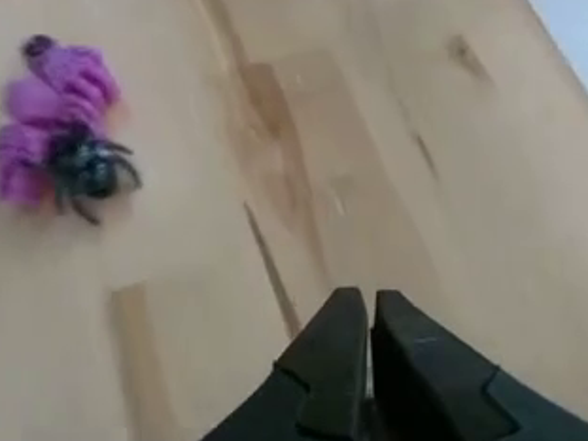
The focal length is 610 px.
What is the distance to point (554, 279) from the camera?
162mm

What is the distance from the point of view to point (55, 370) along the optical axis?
157 mm

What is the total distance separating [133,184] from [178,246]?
0.026 metres

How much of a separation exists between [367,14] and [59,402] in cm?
15.5

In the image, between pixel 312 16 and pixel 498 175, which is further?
pixel 312 16

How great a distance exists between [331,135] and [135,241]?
6.6 cm

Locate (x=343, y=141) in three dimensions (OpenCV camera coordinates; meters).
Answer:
(0.015, -0.024, 0.187)

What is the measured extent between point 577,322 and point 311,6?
13.5cm

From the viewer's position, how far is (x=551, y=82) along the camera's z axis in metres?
0.194

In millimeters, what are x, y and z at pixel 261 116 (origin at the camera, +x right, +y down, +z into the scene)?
(-10, -32, 193)

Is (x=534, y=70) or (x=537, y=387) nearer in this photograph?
(x=537, y=387)

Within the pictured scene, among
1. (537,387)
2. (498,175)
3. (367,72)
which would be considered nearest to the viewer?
(537,387)

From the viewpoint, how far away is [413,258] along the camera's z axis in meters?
0.167

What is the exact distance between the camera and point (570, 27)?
205mm

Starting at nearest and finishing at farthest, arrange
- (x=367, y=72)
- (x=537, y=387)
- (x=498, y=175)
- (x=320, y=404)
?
1. (x=320, y=404)
2. (x=537, y=387)
3. (x=498, y=175)
4. (x=367, y=72)

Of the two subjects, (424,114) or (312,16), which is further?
(312,16)

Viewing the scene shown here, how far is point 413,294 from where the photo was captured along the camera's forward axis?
0.531ft

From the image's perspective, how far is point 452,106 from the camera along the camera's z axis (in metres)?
0.191

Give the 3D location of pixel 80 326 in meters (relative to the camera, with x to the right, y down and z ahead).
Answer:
(-0.055, 0.028, 0.162)

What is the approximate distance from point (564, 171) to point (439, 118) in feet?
0.132

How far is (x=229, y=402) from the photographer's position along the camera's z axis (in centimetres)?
15.0

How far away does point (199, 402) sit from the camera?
0.495 feet
